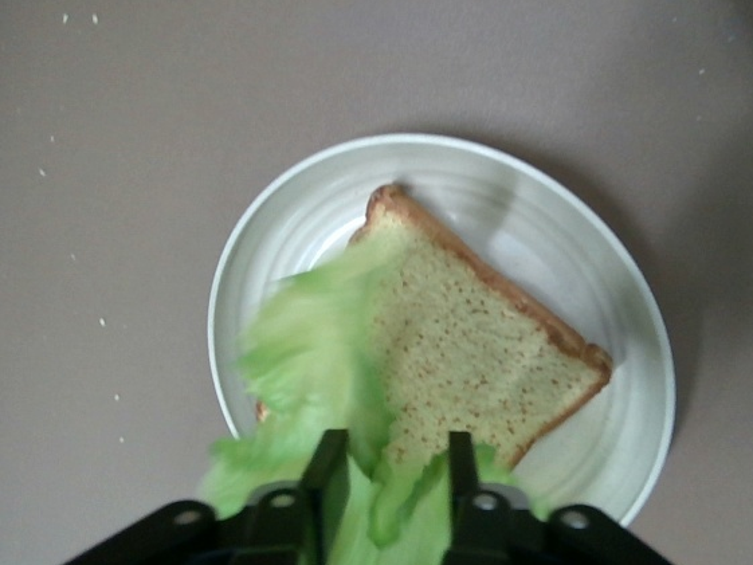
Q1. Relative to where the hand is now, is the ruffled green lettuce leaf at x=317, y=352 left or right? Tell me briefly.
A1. Easy: left.

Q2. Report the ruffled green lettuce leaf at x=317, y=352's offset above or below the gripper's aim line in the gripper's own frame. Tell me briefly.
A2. Target offset 1.1 inches up.

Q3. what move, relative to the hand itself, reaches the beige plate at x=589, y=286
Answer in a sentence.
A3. Shift 2.8 inches right, 2.0 inches up and 1.6 inches forward.

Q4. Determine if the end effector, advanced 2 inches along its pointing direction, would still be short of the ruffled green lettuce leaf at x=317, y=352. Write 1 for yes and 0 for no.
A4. 0

